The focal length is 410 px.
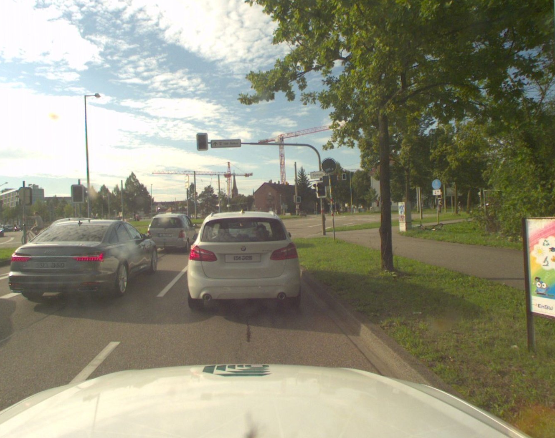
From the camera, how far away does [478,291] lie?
6613 mm

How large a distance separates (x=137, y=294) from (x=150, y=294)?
11.7 inches

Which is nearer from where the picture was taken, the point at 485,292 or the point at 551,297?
the point at 551,297

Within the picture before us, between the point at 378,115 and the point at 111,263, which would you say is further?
the point at 378,115

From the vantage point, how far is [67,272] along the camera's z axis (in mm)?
6365

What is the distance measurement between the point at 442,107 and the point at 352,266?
12.8ft

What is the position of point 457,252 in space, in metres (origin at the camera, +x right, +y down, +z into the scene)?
(4.80, 0.89, 11.77)

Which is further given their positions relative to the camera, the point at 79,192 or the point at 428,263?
the point at 79,192

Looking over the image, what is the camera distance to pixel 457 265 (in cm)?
954

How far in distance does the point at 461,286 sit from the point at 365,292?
164cm

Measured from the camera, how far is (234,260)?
236 inches

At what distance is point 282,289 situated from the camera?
19.4 ft

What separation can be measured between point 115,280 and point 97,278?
30 cm

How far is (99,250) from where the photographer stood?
6.65m

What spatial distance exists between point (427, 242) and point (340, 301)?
33.6 ft

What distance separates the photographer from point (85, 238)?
257 inches

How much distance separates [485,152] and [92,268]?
1046cm

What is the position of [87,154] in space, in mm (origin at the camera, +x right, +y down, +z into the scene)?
(-12785, -4265, 25710)

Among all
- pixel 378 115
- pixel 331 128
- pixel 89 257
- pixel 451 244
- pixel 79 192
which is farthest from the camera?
pixel 79 192

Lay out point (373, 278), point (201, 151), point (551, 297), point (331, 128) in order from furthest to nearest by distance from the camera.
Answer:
point (201, 151) → point (331, 128) → point (373, 278) → point (551, 297)

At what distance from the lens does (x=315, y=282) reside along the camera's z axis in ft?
26.6

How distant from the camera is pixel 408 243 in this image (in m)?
15.1

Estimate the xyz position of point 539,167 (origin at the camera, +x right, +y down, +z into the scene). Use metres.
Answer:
(6.66, -1.32, 11.34)
